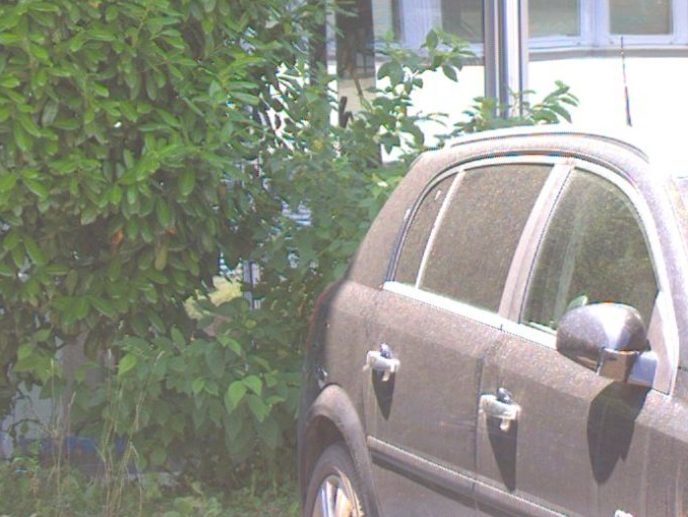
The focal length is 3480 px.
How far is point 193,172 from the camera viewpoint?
1193 cm

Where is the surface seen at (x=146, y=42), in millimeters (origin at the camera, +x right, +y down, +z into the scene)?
(-677, -735, 11942)

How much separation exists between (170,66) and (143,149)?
33 cm

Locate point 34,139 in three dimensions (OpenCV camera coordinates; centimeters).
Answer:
(-105, -40, 1184)

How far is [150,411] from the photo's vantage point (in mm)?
12168

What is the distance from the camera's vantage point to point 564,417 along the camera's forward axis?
7.67m

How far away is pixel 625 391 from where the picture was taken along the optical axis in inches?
284

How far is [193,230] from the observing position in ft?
39.6

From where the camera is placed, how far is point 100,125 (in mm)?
11971

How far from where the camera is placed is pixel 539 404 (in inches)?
309

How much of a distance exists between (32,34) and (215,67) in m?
0.82

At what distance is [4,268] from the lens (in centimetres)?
1244

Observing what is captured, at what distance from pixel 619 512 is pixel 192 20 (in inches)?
197

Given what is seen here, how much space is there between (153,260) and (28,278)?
567mm

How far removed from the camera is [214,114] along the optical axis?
480 inches

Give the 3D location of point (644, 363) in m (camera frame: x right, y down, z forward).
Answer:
(0.63, 0.22, 7.29)

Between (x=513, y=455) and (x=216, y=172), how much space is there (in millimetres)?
4135
